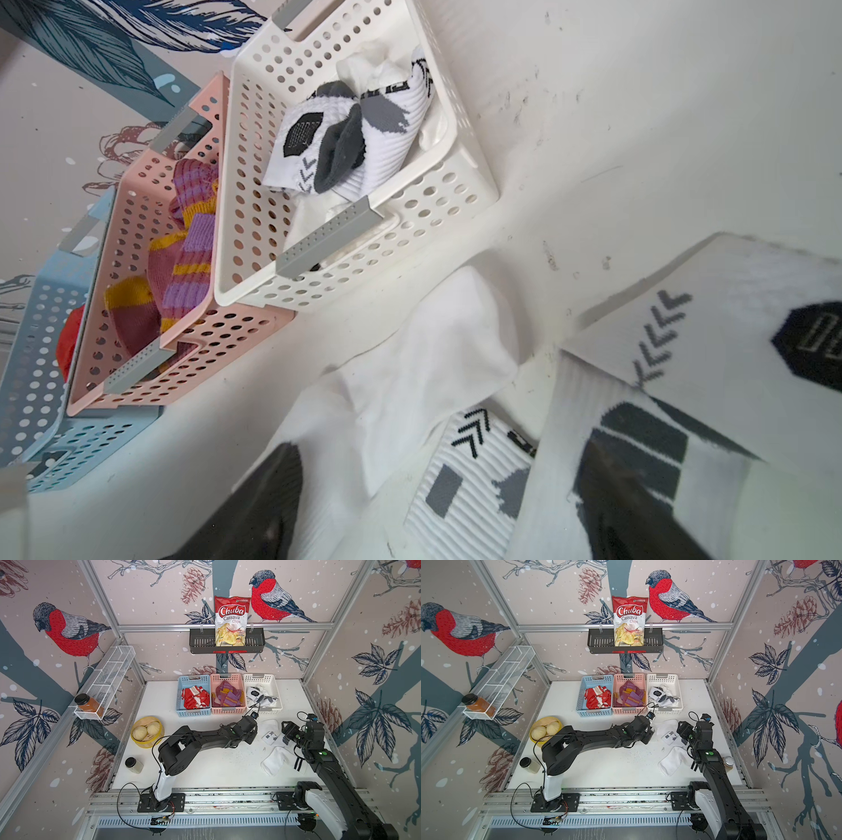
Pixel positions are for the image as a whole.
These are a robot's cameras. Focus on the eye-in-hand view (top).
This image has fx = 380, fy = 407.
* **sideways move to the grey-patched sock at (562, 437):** Right: 57 mm
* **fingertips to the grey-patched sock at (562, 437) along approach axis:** 60 mm
